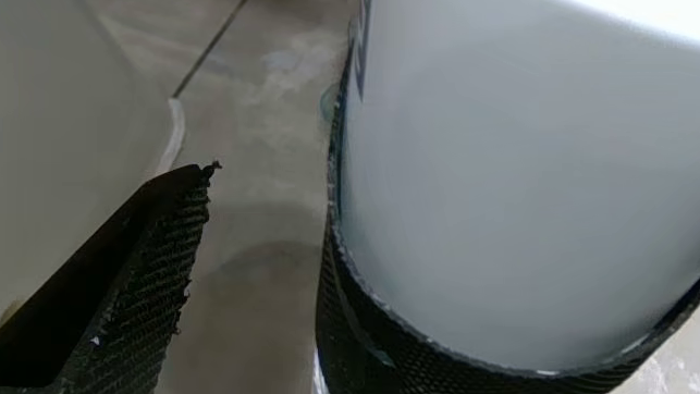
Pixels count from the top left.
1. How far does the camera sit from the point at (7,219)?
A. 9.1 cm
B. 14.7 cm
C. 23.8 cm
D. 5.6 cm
C
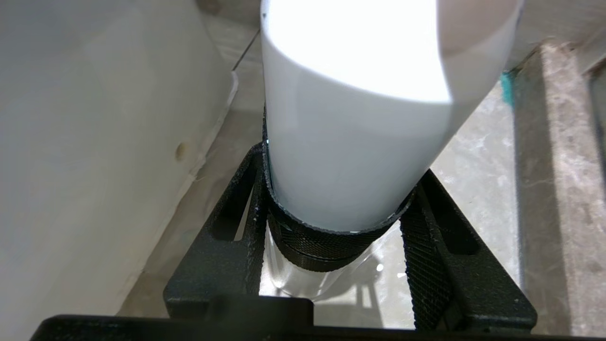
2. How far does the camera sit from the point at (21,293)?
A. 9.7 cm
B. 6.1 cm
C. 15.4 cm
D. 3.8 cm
C
